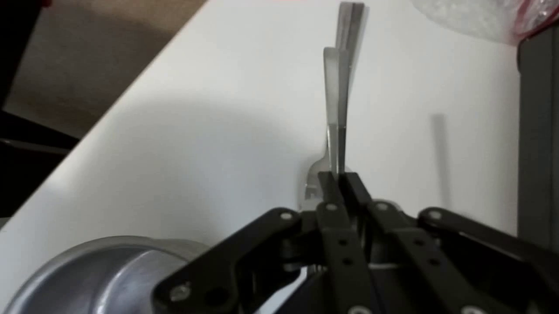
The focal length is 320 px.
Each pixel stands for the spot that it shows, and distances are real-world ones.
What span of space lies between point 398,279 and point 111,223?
9.61 inches

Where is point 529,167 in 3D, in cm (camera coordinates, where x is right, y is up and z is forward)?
(16.7, -0.6, 21.6)

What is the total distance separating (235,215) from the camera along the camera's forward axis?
0.843 feet

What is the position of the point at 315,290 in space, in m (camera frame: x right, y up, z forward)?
(0.009, -0.036, 0.087)

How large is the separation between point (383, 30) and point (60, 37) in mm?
1241

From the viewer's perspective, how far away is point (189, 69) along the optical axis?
0.267m

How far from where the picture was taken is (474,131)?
0.826 feet

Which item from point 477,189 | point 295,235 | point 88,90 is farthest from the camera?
point 88,90

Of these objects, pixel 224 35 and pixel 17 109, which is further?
pixel 17 109

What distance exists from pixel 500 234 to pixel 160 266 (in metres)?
0.221

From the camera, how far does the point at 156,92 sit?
267 millimetres

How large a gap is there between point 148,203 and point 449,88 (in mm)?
259

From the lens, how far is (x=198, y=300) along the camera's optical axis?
3.24 inches

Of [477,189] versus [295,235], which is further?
[477,189]

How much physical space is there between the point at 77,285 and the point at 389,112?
0.258 meters

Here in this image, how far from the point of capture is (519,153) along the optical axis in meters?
0.226

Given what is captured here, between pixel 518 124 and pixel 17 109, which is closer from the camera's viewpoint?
pixel 518 124

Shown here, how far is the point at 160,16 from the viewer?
3.564 ft

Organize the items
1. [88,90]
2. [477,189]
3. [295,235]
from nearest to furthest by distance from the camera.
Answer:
[295,235]
[477,189]
[88,90]

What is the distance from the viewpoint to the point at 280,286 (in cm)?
11.7

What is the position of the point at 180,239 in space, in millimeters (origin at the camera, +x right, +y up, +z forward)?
(-81, -64, 256)

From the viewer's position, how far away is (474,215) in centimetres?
24.8

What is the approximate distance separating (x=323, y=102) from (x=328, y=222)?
0.526ft
